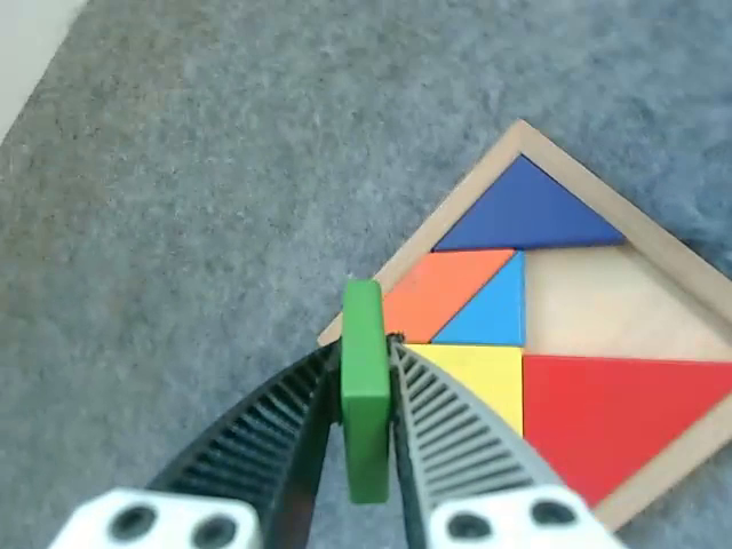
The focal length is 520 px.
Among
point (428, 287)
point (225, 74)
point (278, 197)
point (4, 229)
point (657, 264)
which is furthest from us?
point (4, 229)

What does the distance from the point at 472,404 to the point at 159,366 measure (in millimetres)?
220

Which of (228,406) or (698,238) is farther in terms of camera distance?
(228,406)

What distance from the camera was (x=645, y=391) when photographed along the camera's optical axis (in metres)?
0.168

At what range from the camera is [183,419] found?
10.47 inches

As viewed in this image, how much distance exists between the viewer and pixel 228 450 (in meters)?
0.090

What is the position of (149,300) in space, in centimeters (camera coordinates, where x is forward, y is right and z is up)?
(28.3, -11.8, -1.4)

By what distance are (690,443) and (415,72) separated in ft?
0.570

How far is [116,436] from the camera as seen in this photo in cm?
28.5

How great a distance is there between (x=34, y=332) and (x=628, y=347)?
330 millimetres

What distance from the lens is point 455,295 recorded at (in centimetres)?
19.7

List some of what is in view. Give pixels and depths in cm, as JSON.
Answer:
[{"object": "square wooden tray", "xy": [685, 261], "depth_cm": 16.8}]

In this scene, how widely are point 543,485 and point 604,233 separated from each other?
0.398 feet

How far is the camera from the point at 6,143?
0.358 metres

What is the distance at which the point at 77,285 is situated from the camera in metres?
0.310

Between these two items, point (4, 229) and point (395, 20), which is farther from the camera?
point (4, 229)

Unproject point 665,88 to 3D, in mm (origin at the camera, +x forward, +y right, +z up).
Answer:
(181, 105, 65)

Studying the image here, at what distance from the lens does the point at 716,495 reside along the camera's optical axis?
164 millimetres
